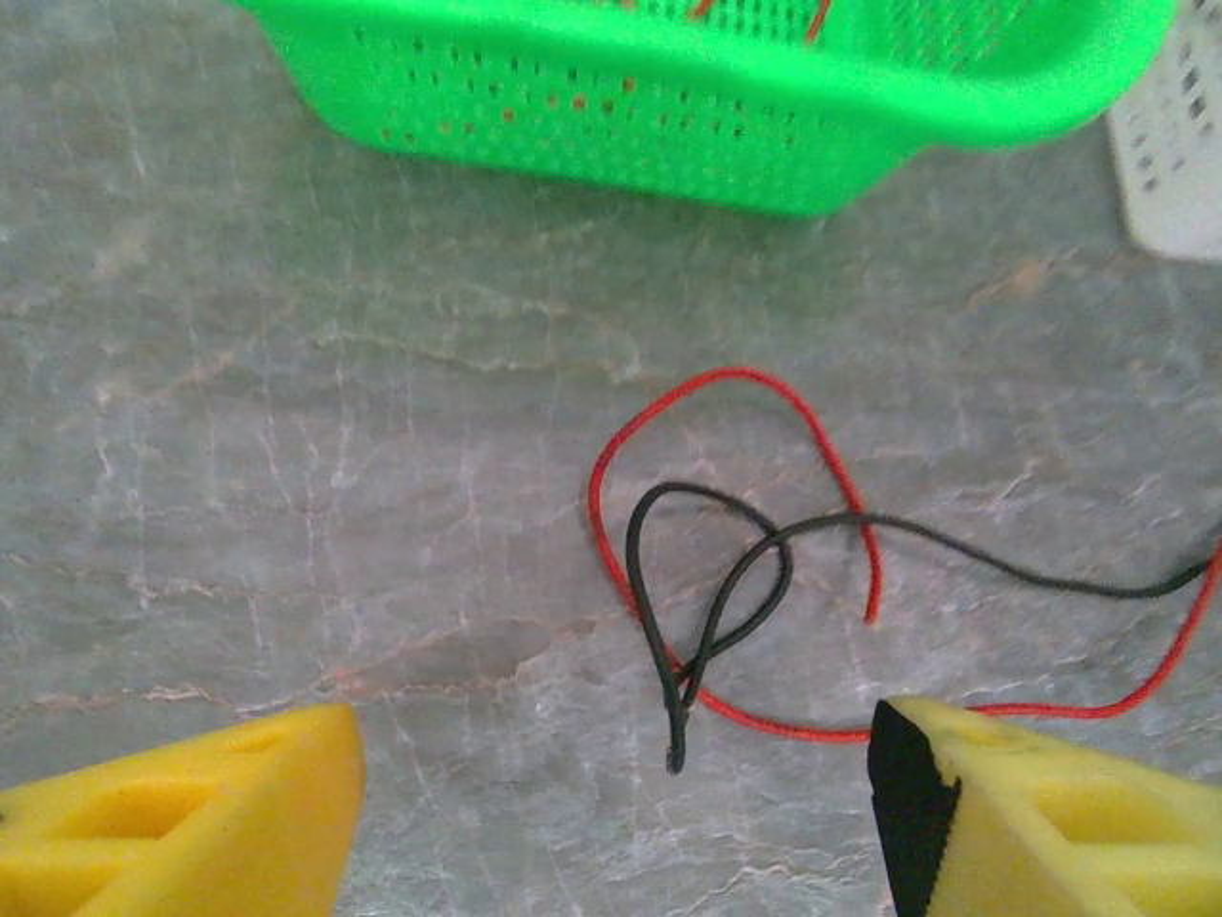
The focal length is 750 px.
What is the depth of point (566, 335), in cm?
23.9
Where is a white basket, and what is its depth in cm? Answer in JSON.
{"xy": [1165, 125], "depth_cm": 25.9}
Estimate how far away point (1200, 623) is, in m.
0.250
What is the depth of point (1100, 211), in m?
0.290
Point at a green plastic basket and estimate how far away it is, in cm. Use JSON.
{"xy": [638, 115], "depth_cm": 19.8}
